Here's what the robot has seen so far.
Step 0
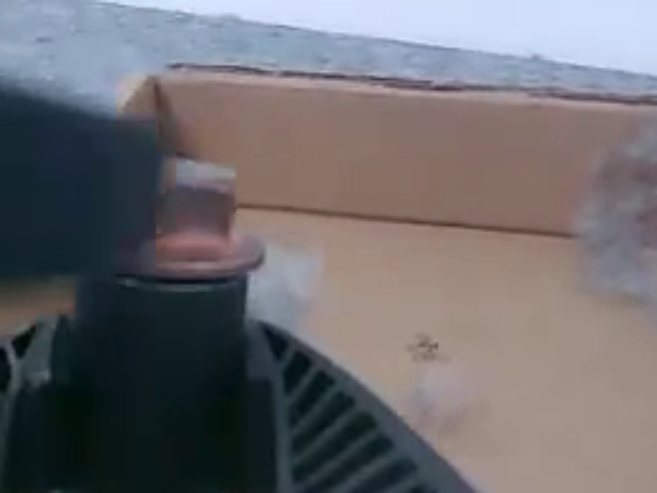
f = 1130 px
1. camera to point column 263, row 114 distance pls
30.8 cm.
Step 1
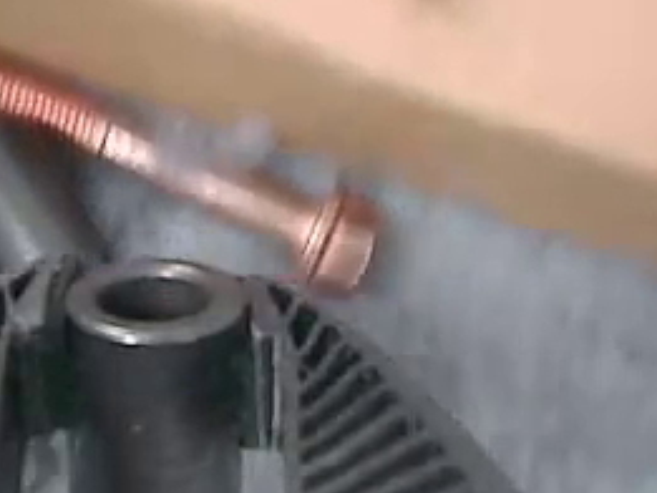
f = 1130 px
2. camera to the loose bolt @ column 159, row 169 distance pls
17.9 cm.
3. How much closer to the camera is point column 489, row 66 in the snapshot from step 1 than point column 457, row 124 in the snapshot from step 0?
9.5 cm.
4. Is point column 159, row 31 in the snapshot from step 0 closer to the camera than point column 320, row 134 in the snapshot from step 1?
No.
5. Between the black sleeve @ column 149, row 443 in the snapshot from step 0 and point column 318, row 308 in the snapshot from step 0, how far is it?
17.1 cm.
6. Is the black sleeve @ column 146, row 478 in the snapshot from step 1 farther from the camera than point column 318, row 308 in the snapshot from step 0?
No.
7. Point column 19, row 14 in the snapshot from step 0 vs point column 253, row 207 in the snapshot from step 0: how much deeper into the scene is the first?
14.9 cm.
